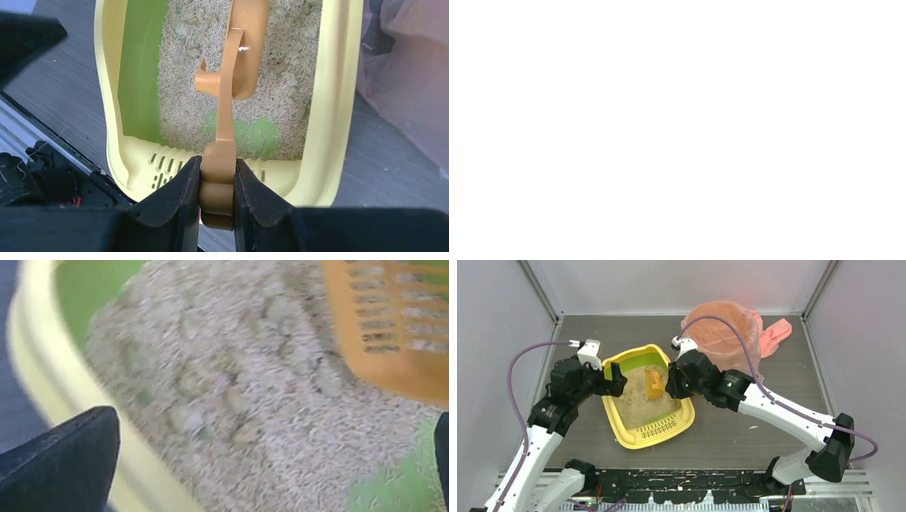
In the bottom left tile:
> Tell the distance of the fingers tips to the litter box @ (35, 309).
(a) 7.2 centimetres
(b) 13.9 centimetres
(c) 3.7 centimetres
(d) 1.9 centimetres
(b) 13.9 centimetres
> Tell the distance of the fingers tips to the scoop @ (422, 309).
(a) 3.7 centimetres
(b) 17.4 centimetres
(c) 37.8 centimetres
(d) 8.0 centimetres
(b) 17.4 centimetres
